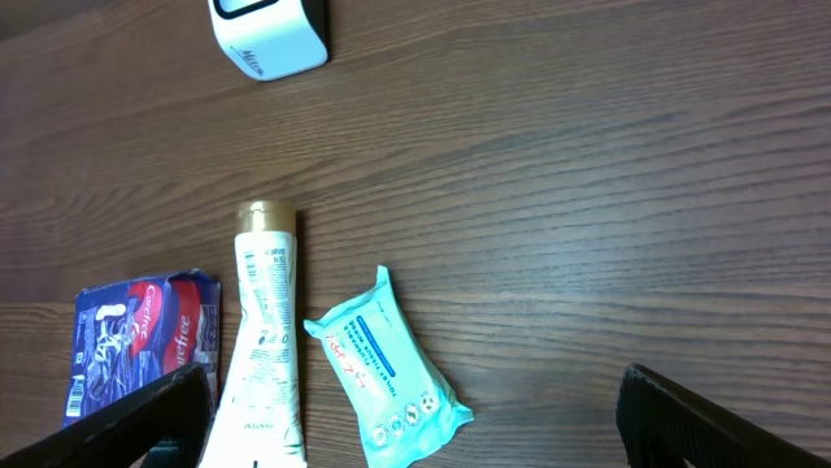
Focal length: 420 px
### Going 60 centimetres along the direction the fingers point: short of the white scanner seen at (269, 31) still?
No.

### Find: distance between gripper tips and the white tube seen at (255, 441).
The white tube seen at (255, 441) is located 27.1 centimetres from the end effector's fingertips.

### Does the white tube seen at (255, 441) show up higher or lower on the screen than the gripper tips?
The white tube seen at (255, 441) is lower in the image.

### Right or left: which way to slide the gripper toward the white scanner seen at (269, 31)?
From the hand's current position, the white scanner seen at (269, 31) is to the left.

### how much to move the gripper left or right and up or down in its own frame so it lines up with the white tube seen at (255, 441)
The in-plane displacement from the gripper axis to the white tube seen at (255, 441) amounts to 11.6 centimetres left and 19.7 centimetres down.

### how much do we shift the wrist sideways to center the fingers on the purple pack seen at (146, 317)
Compared with the fingertips, the purple pack seen at (146, 317) sits off to the side by 20.9 centimetres left.

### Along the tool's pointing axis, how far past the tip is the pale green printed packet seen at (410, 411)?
In the gripper's forward direction, the gap from the tips to the pale green printed packet seen at (410, 411) measures 13.3 centimetres.

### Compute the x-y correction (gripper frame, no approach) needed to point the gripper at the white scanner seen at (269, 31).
The in-plane displacement from the gripper axis to the white scanner seen at (269, 31) amounts to 12.2 centimetres left and 7.8 centimetres up.

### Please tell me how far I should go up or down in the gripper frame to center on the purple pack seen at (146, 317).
The gripper's vertical error to the purple pack seen at (146, 317), expressed in its own frame, is 12.5 centimetres down.

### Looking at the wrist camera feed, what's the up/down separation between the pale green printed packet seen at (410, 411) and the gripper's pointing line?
The vertical component of the pale green printed packet seen at (410, 411)'s offset from the gripper axis, in the wrist image, is 15.3 centimetres down.

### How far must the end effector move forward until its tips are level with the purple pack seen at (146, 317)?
The forward distance from the fingertips along the tool axis to the purple pack seen at (146, 317) is 19.6 centimetres.

